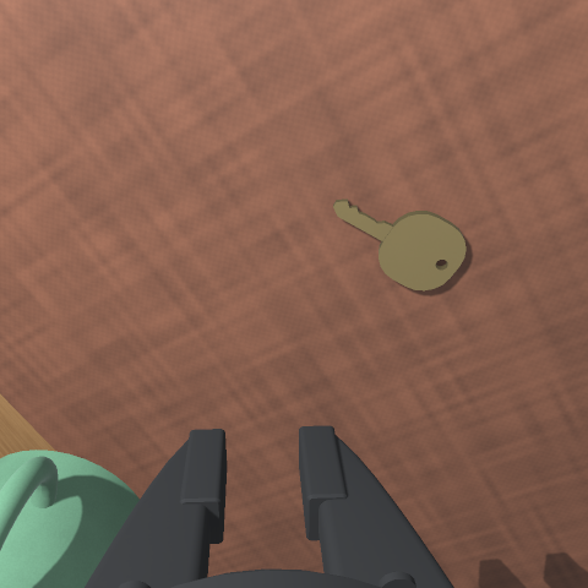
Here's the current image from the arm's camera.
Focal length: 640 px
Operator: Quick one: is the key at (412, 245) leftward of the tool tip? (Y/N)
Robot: N
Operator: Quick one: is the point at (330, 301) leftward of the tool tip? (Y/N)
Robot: N
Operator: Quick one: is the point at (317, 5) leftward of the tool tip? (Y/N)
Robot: N
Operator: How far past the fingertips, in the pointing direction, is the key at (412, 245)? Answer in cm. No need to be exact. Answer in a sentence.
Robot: The remaining forward travel before the fingers are even with the key at (412, 245) is 8 centimetres.
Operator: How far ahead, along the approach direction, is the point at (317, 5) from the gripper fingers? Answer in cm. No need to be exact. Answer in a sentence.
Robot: Along the tool axis, the point at (317, 5) sits beyond the tool tip by 8 centimetres.
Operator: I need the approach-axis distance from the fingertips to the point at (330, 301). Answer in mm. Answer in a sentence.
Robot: Measured along the approach axis, the fingertips are short of the point at (330, 301) by 89 millimetres.
